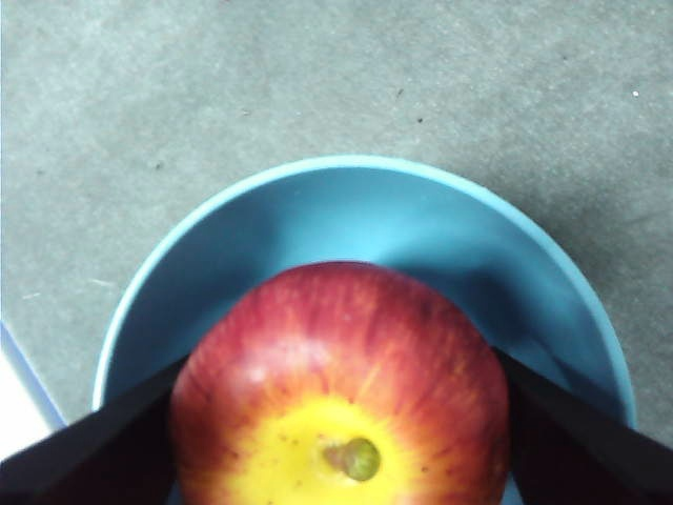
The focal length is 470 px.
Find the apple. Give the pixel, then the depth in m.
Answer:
(337,390), 0.078 m

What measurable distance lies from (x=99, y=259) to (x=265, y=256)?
7.9 cm

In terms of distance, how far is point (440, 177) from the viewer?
105mm

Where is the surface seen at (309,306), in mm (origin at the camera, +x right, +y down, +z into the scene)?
(-6, 10, 83)

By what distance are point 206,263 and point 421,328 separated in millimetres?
67

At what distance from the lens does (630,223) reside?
0.497 ft

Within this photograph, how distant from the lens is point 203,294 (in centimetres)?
13.2

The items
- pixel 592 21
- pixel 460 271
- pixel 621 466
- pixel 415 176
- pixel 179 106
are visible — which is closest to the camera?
pixel 621 466

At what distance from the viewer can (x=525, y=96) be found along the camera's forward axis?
0.160 meters

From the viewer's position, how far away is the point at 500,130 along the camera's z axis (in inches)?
6.32

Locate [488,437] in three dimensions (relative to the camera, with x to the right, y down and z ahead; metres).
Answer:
(0.025, 0.032, 0.083)

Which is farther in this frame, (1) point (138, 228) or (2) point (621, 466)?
(1) point (138, 228)

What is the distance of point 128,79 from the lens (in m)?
0.184

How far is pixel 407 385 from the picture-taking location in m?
0.078

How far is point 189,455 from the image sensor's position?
0.282 feet

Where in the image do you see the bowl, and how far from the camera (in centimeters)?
(359, 210), 12.9 centimeters

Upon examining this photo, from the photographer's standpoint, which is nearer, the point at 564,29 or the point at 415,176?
the point at 415,176

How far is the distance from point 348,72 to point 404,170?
80 mm

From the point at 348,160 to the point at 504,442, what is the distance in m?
0.067
